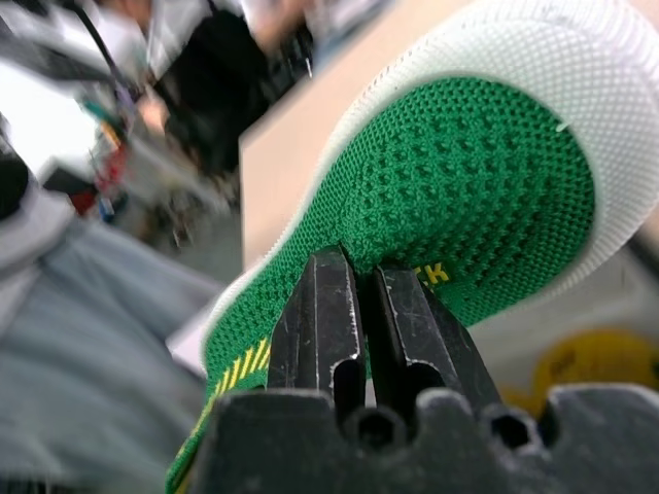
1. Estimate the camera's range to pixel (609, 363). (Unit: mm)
148 mm
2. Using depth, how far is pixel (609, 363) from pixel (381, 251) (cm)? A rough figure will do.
12 cm
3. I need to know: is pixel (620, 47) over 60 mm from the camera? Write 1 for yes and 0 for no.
1
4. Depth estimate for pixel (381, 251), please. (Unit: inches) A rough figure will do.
4 in
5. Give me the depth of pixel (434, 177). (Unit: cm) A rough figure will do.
9 cm
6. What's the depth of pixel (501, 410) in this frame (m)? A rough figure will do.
0.06 m
